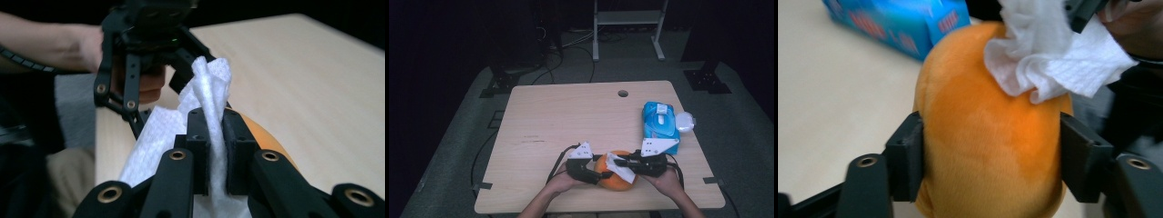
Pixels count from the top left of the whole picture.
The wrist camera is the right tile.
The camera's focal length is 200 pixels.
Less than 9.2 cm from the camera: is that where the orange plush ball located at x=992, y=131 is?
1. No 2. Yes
2
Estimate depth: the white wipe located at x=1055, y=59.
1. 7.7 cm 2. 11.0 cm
1
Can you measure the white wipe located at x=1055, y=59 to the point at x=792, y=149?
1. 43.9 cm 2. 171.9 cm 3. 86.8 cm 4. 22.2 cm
4
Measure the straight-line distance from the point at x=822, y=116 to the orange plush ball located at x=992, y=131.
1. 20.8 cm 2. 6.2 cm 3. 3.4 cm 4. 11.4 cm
1
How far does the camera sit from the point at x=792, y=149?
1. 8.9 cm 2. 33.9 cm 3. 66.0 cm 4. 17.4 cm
4
